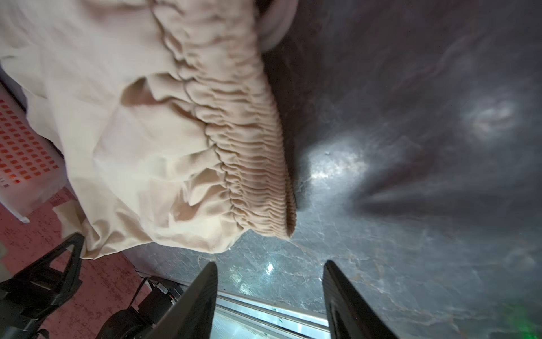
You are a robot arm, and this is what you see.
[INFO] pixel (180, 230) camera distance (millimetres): 169
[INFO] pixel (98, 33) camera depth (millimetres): 80
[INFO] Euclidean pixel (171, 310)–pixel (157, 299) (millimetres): 505
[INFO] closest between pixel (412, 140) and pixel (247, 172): pixel (412, 140)
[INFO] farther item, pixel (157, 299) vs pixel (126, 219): pixel (157, 299)
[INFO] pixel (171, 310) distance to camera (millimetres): 64
